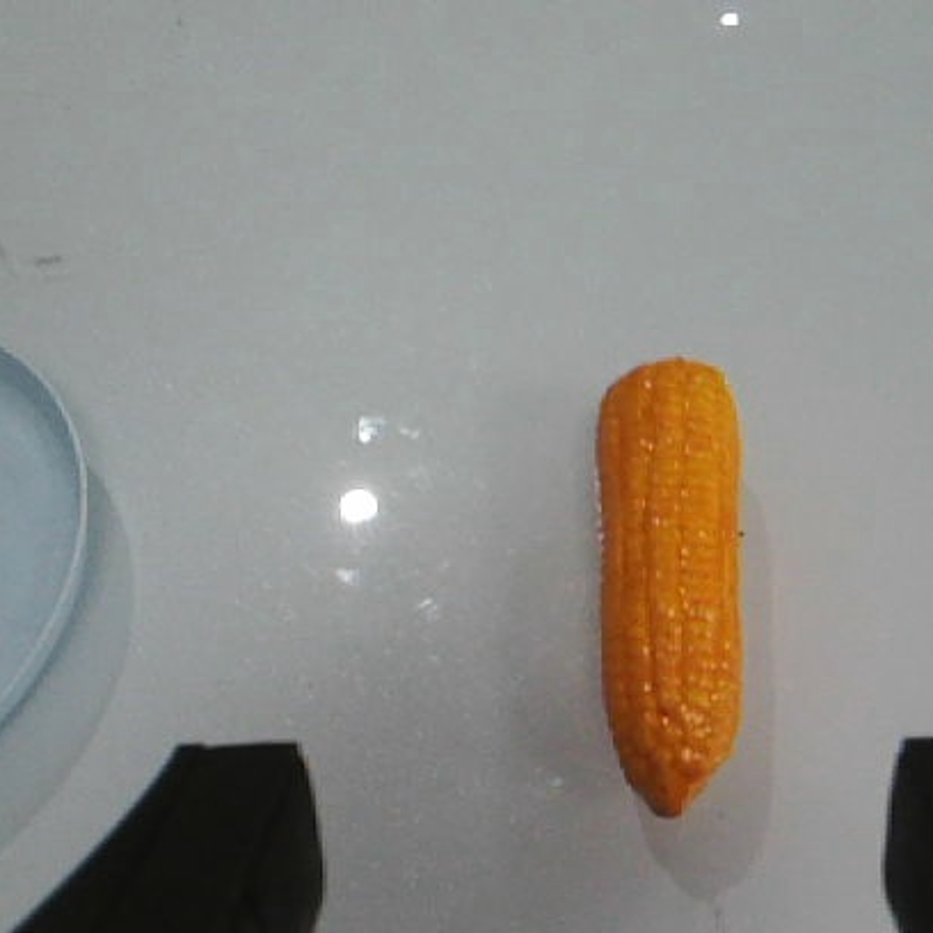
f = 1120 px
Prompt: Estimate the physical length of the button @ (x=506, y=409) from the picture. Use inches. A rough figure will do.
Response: I can't spot any button.

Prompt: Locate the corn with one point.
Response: (x=671, y=575)

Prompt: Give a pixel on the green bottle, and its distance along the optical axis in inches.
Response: I can't find the green bottle in this picture.

